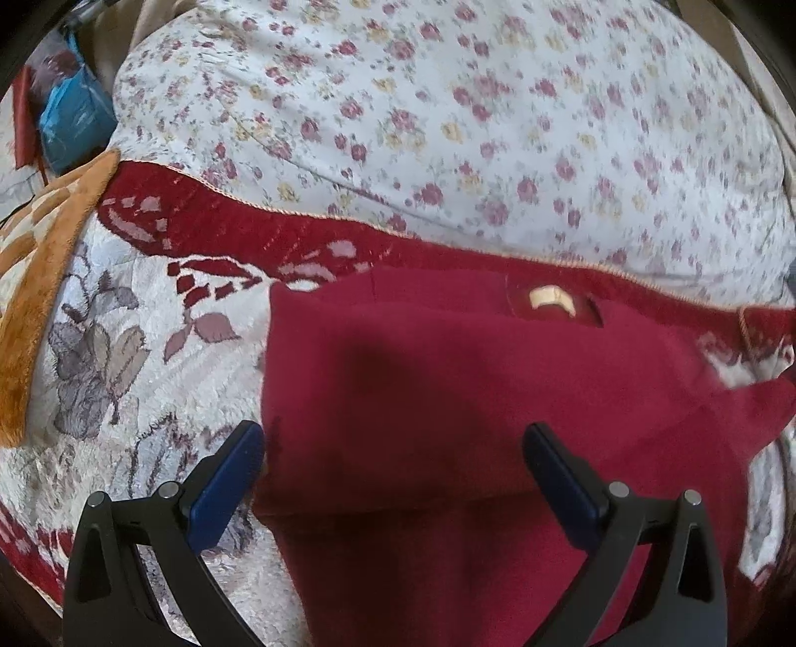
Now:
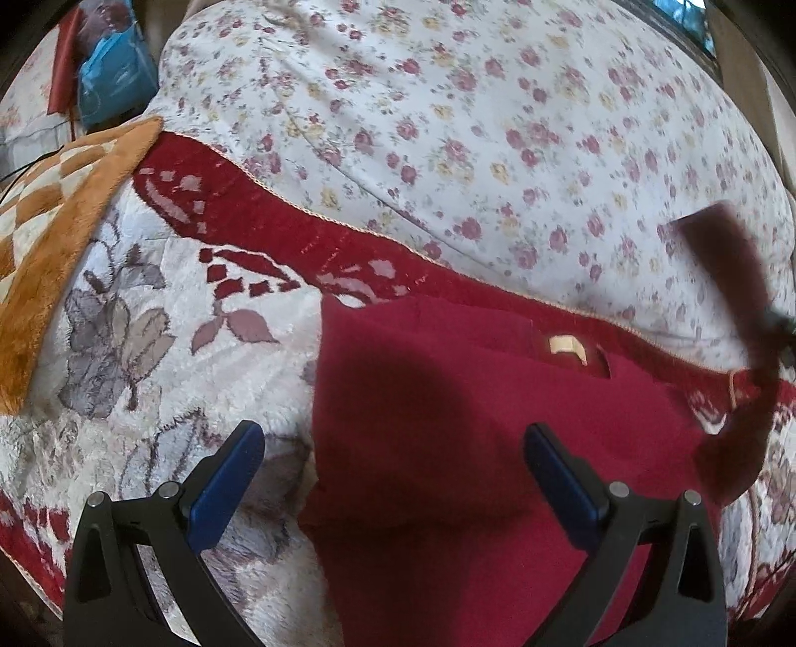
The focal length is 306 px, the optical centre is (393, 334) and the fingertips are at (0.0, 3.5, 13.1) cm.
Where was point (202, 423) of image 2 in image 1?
[173, 426]
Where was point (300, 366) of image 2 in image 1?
[255, 357]
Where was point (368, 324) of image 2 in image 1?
[314, 304]
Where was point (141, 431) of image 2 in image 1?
[124, 442]
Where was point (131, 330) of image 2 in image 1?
[112, 351]
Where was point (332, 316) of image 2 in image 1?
[278, 302]
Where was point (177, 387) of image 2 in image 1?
[151, 396]
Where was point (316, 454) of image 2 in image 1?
[266, 442]
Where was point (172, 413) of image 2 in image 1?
[148, 421]
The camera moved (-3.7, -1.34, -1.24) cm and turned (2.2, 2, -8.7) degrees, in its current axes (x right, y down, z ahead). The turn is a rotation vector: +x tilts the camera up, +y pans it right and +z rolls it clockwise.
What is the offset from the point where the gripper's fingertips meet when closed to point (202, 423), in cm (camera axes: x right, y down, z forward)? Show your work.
Match in image 1: (173, 426)
Lens distortion: too large to triangulate
Estimated depth ≈ 16.3 cm
Right of the camera ≈ -12.3 cm
Down from the camera ≈ 5.8 cm
Offset = (right, down, depth) − fingertips = (-12.3, 5.8, 16.3) − (0.0, 3.5, 13.1) = (-12.3, 2.3, 3.2) cm
Between the fingers? no
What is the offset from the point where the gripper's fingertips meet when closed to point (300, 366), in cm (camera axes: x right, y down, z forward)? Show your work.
Match in image 1: (255, 357)
Lens distortion: too large to triangulate
Estimated depth ≈ 19.4 cm
Right of the camera ≈ -6.1 cm
Down from the camera ≈ 2.1 cm
Offset = (right, down, depth) − fingertips = (-6.1, 2.1, 19.4) − (0.0, 3.5, 13.1) = (-6.1, -1.4, 6.3) cm
Between the fingers? no
